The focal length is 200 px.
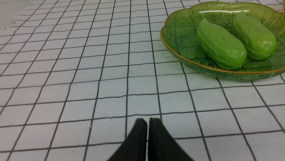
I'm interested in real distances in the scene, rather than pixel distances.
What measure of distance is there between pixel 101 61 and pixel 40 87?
115 millimetres

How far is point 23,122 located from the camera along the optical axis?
293 mm

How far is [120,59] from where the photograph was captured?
0.391 meters

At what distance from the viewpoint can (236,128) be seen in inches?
10.35

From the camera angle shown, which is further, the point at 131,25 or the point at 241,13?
the point at 131,25

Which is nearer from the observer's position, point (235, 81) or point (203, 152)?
point (203, 152)

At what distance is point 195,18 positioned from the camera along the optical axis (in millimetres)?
441

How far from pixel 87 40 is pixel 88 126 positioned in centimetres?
23.7

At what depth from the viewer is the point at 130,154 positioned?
0.253ft

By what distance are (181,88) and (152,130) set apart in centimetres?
22.9

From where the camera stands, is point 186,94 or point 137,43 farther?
point 137,43

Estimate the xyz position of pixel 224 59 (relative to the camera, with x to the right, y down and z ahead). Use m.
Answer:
(0.125, -0.037, 0.315)

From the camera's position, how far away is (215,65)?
1.112 feet

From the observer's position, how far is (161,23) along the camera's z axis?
0.490m

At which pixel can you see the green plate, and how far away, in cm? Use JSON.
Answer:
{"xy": [178, 35], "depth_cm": 41.6}

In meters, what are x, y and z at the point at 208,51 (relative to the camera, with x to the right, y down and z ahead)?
(0.110, -0.052, 0.342)

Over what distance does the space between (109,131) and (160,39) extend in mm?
244

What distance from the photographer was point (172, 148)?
0.270 feet
